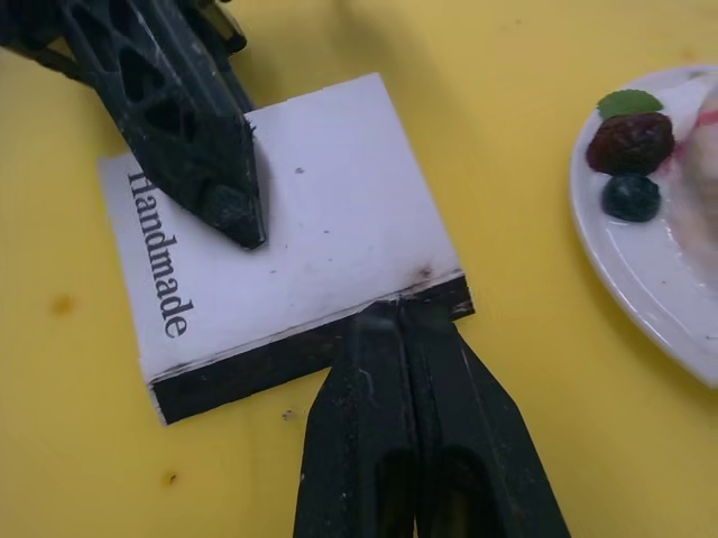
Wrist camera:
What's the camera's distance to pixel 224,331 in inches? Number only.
4.2

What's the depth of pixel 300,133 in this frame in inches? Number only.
5.1

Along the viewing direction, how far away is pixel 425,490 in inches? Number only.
2.5

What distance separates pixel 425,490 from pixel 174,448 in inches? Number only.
2.7

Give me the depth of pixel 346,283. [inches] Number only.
4.4

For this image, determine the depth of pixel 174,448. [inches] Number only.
4.1

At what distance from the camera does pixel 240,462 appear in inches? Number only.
4.1

